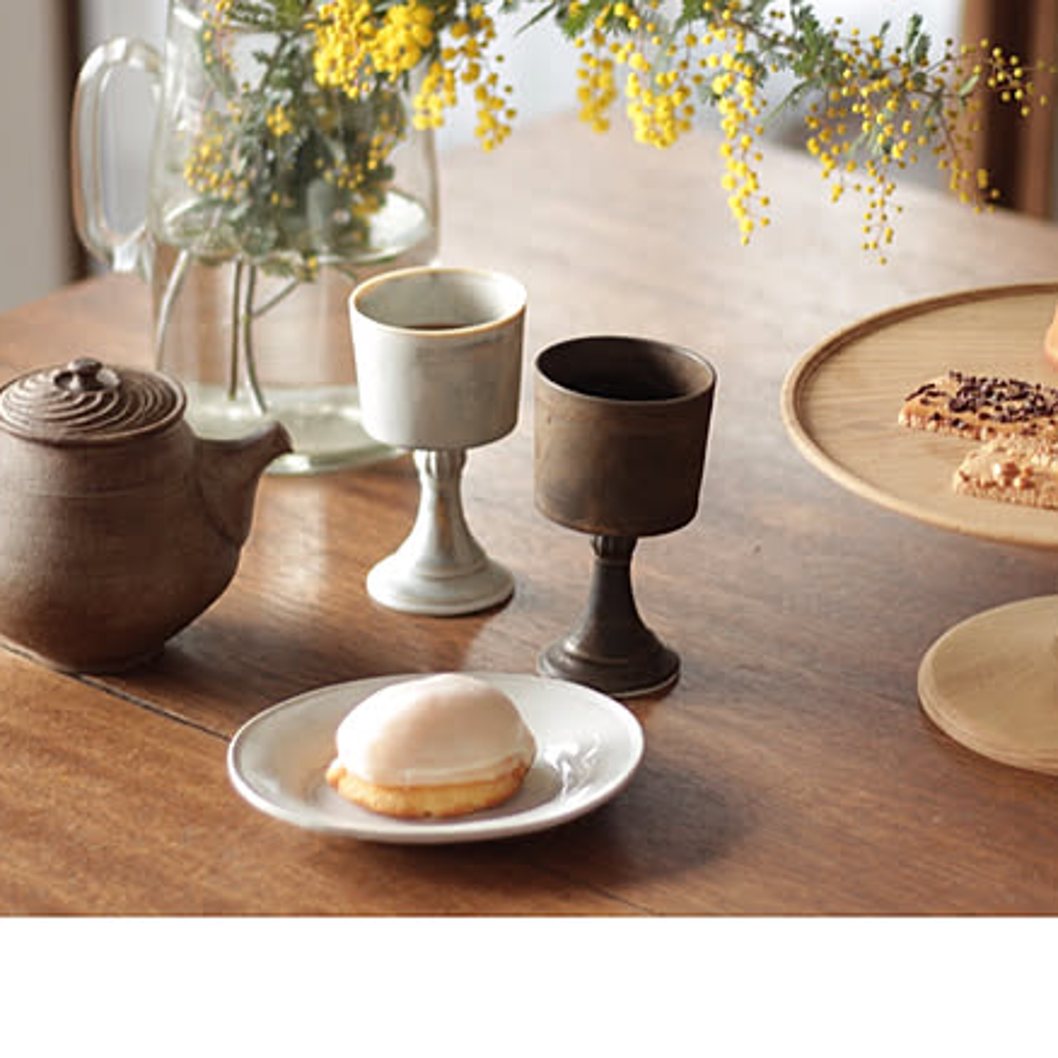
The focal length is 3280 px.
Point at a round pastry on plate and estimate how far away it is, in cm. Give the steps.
Position in the image: (433, 747)
Opposite edges: (329, 764), (532, 737)
Apparent size = √((532 - 329)² + (764 - 737)²) = 205 px
Real size ≈ 7.3 cm
Distance from the camera = focal length × real size / apparent size = 3280 × 7.3 / 205 = 116.8 cm
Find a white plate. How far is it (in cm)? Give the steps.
Position in the image: (542, 798)
Opposite edges: (228, 769), (643, 754)
Apparent size = √((643 - 228)² + (769 - 754)²) = 415 px
Real size ≈ 15.2 cm
Distance from the camera = focal length × real size / apparent size = 3280 × 15.2 / 415 = 120.1 cm
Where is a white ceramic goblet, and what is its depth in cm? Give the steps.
Position in the image: (438, 419)
Opposite edges: (438, 266), (440, 614)
Apparent size = √((440 - 438)² + (614 - 266)²) = 348 px
Real size ≈ 13.9 cm
Distance from the camera = focal length × real size / apparent size = 3280 × 13.9 / 348 = 131.0 cm
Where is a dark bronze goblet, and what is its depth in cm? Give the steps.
Position in the image: (619, 489)
Opposite edges: (612, 694), (624, 339)
Apparent size = √((624 - 612)² + (694 - 339)²) = 355 px
Real size ≈ 13.5 cm
Distance from the camera = focal length × real size / apparent size = 3280 × 13.5 / 355 = 124.7 cm
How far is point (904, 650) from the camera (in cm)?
131.3
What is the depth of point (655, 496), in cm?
124.0
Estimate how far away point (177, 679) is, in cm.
128.6
